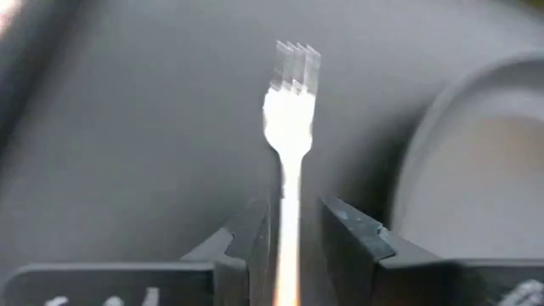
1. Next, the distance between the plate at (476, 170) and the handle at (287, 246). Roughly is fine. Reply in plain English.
A string stretched from the plate at (476, 170) to the handle at (287, 246) would measure 14 cm.
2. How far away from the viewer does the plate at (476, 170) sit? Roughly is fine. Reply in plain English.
The estimated depth of the plate at (476, 170) from the camera is 18 cm.
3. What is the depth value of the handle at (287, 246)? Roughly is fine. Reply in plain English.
The z-distance from the camera to the handle at (287, 246) is 14 cm.
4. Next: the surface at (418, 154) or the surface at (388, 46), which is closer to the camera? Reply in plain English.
In the depth comparison of the surface at (418, 154) and the surface at (388, 46), the closer one is the surface at (418, 154).
